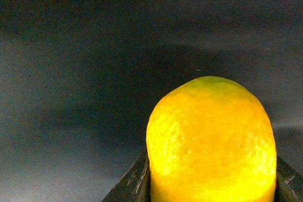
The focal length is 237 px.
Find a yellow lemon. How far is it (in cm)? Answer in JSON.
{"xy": [210, 159], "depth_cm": 7.4}
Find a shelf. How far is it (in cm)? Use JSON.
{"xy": [175, 30], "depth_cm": 13.7}
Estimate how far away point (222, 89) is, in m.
0.084
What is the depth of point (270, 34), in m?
0.142
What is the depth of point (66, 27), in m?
0.133
